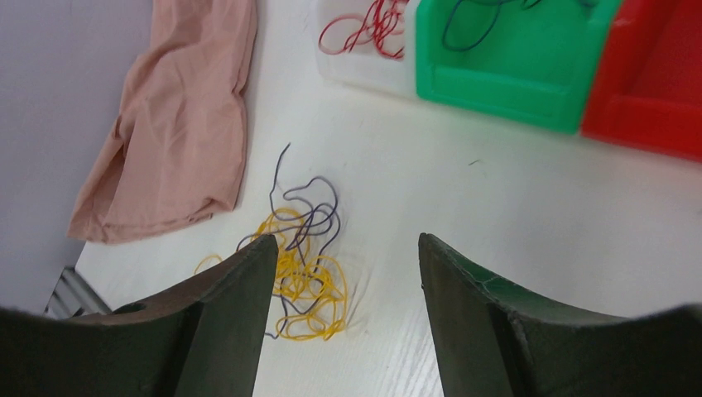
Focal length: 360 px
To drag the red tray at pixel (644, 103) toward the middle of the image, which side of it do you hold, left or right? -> left
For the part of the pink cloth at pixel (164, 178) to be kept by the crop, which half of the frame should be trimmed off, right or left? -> right
